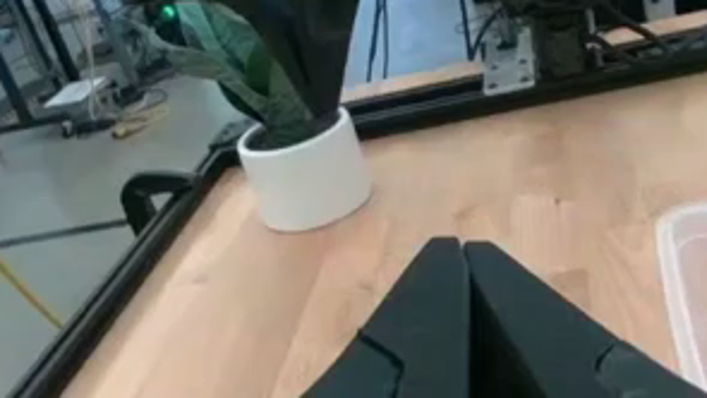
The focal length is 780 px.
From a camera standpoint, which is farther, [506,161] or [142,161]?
[142,161]

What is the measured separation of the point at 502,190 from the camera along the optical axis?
1.984 feet

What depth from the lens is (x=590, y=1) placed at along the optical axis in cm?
68.6

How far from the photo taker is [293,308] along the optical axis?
0.543m

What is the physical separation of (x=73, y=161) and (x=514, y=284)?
4.346 m

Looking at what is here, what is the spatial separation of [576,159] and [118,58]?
4.929 metres

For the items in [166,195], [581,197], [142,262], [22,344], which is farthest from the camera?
[22,344]

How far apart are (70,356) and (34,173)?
12.884 feet

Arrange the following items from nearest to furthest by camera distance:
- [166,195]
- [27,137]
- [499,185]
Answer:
[499,185], [166,195], [27,137]

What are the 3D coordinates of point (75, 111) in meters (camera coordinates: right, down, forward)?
(-1.643, -0.526, 4.674)

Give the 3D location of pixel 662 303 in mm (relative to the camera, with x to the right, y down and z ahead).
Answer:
(174, 58, 431)

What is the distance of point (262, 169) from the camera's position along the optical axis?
0.630 metres

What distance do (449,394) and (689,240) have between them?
37.7cm

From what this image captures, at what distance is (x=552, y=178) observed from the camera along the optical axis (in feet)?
1.955

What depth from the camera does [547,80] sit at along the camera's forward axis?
730mm

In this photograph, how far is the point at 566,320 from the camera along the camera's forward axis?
3.15 inches

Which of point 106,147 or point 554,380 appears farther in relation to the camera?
point 106,147

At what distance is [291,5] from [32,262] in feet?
10.038

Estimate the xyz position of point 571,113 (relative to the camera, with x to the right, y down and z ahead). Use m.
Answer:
(0.198, -0.077, 0.689)

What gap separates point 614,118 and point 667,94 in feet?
0.192

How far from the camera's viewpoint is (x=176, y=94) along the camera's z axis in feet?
15.625

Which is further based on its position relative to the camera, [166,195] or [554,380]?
[166,195]

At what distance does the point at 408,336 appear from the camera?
77 mm
